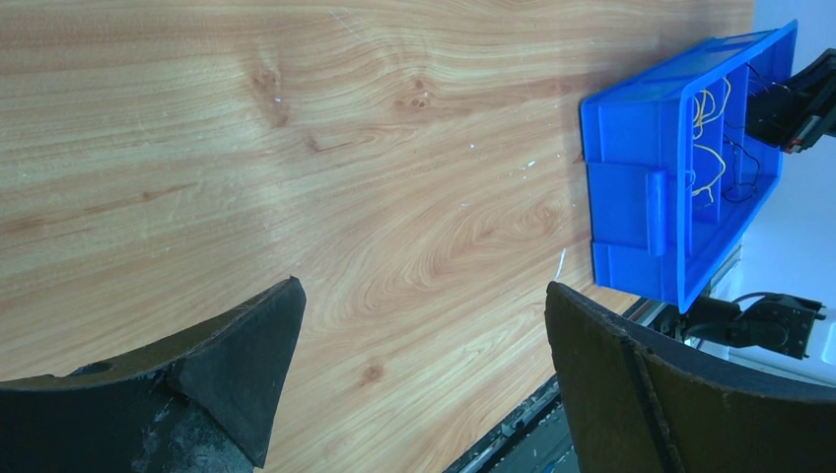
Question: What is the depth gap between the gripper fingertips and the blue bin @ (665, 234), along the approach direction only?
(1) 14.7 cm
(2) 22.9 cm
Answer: (1)

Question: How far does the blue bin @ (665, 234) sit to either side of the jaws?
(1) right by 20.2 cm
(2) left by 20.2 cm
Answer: (1)

